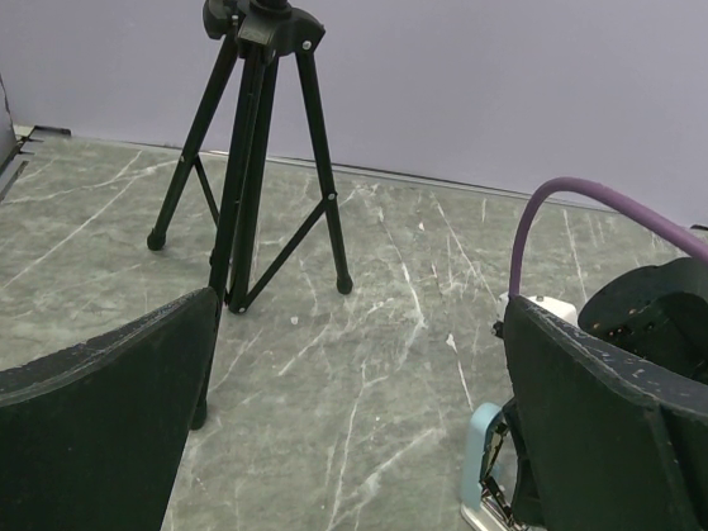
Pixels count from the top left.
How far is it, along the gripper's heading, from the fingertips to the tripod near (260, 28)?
The approach-axis offset between the TCP and the tripod is 209 mm.

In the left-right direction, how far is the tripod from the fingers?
The side-to-side move that centers the gripper on the tripod is 69 mm left.

